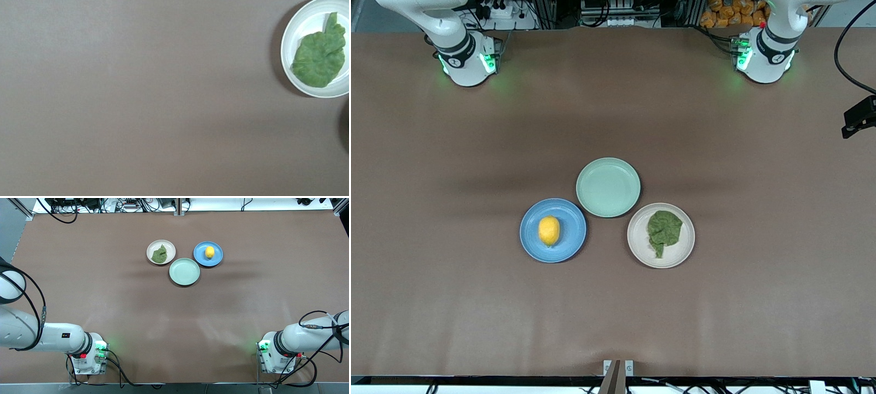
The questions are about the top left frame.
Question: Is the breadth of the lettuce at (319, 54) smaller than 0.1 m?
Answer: no

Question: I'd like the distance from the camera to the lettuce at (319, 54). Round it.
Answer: Looks like 23 in.

